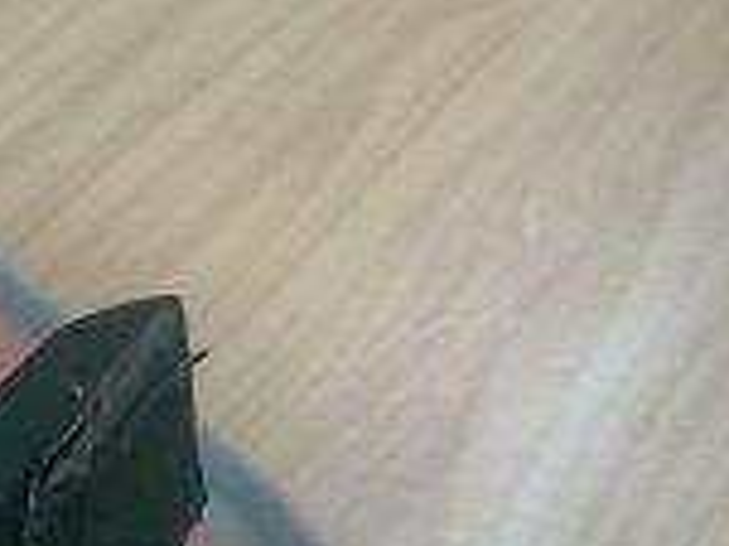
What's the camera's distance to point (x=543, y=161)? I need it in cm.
~30.2 cm
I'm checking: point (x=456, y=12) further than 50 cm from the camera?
no
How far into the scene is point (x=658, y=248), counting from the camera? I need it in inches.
~10.7 in
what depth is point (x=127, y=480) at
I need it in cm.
~8.8 cm
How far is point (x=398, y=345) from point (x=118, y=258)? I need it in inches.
~3.9 in
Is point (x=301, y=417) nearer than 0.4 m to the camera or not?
yes
